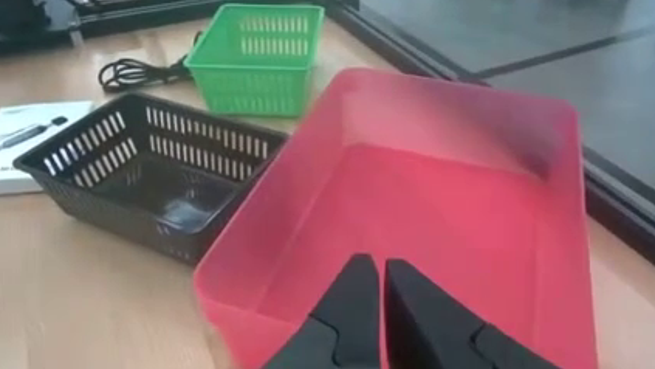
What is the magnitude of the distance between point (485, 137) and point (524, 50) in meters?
2.46

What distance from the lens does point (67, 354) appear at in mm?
285

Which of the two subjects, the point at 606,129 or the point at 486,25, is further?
the point at 486,25

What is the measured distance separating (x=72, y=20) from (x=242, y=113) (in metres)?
0.29

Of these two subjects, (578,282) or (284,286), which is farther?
(284,286)

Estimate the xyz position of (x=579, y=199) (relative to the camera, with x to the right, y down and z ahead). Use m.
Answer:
(0.150, 0.009, 0.292)

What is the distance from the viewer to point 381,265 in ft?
1.09

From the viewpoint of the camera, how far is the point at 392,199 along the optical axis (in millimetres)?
393

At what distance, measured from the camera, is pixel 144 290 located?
0.32 metres

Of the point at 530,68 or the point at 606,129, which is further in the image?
the point at 530,68

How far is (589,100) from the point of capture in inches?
87.81

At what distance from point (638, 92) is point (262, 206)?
8.233 feet

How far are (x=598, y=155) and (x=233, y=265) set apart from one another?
1.97m

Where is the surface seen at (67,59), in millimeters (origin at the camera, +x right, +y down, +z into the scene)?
(-298, -143, 584)

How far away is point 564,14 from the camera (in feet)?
9.71

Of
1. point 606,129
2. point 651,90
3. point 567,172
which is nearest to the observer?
point 567,172

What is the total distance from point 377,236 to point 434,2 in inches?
122.82

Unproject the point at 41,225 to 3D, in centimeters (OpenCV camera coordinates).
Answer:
(-20.9, 3.0, 36.9)

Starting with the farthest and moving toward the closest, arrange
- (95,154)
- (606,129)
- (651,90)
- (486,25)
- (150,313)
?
(486,25), (651,90), (606,129), (95,154), (150,313)

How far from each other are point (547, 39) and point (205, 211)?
2786 millimetres

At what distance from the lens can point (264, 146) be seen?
37.6cm

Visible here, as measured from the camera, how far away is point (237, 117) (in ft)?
1.59

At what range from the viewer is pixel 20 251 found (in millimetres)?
348
